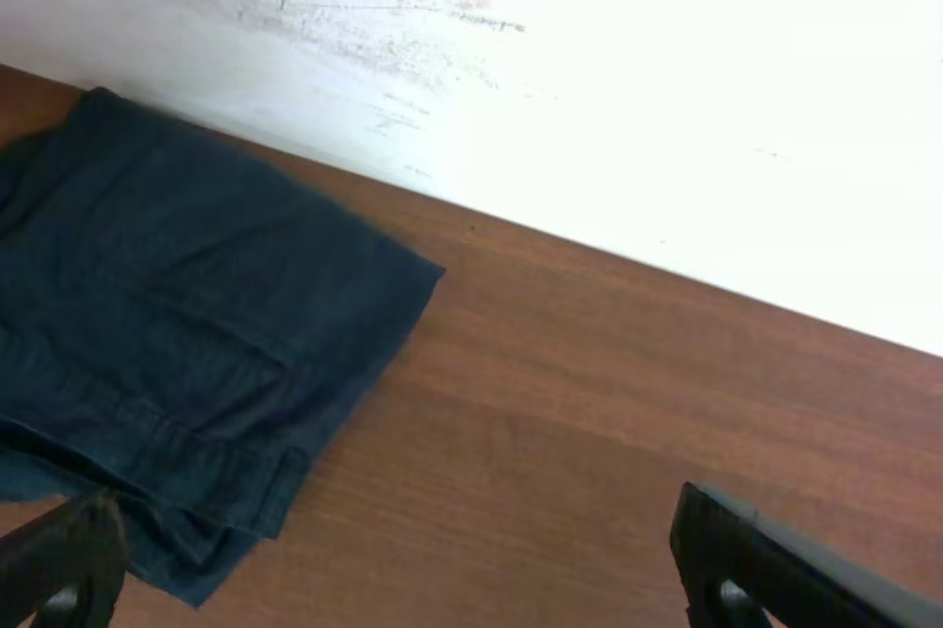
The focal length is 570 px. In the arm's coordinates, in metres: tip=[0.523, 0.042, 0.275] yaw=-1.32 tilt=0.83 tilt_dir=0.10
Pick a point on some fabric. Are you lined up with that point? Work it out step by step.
Fabric: pixel (140, 330)
Going straight down, the gripper lands at: (328, 527)
Offset right in the image ≈ -0.120 m
Offset up in the image ≈ 0.110 m
Image right, in the arm's axes = (cos(yaw), sin(yaw)) = (cos(-1.32), sin(-1.32)) = (0.248, -0.969)
Image up, in the arm's axes = (-sin(yaw), cos(yaw)) = (0.969, 0.248)
Move = offset right * image right + offset up * image up = -0.120 * (0.248, -0.969) + 0.110 * (0.969, 0.248) = (0.077, 0.144) m
New position = tip + move = (0.523, 0.042) + (0.077, 0.144) = (0.600, 0.186) m
Length of the move = sqrt(0.077^2 + 0.144^2) = 0.163 m
Lined up (within 0.02 m)? 0.163 >= 0.02, so no
